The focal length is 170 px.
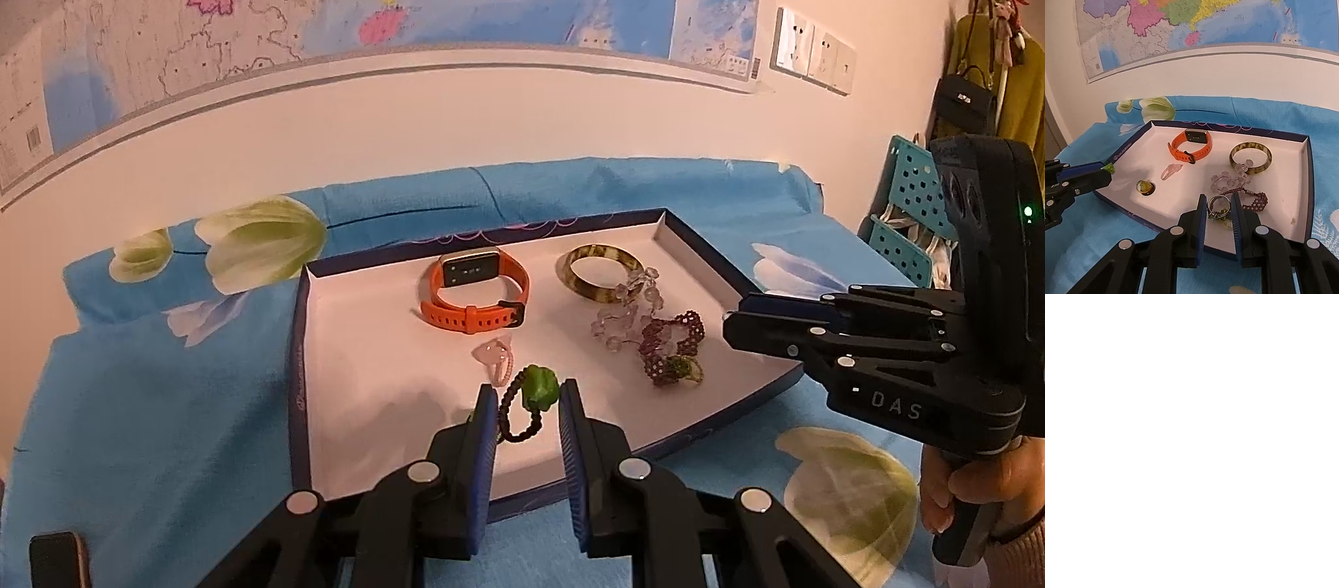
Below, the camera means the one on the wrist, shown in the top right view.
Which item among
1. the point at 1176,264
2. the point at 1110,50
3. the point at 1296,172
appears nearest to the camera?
the point at 1176,264

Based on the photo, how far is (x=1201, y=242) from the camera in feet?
0.249

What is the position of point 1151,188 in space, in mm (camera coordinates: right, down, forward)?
(-57, 56, 225)

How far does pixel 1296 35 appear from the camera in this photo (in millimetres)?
197

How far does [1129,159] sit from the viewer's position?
29.3 centimetres

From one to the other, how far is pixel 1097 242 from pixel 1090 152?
0.835ft

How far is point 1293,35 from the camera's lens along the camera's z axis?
199 millimetres

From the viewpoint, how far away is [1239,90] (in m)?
0.315

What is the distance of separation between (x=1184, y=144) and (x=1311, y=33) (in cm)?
30.0

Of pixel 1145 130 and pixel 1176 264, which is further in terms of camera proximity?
pixel 1145 130

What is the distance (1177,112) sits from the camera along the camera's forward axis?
1.299 ft

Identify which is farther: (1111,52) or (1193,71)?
(1111,52)

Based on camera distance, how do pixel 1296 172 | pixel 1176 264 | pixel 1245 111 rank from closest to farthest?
pixel 1176 264, pixel 1296 172, pixel 1245 111

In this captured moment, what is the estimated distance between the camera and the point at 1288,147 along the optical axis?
225mm

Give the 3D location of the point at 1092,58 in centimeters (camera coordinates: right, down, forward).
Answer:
(-37.4, -32.2, 47.2)

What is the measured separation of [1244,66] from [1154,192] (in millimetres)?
267

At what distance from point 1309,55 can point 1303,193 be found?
229 mm

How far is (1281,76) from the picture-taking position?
0.256 metres

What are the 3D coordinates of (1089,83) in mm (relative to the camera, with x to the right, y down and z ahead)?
(-431, -262, 566)

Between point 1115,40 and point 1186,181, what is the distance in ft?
1.471

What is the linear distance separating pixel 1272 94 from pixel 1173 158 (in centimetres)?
21.8

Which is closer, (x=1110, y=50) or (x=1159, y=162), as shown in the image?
(x=1159, y=162)

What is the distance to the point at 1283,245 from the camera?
0.190ft
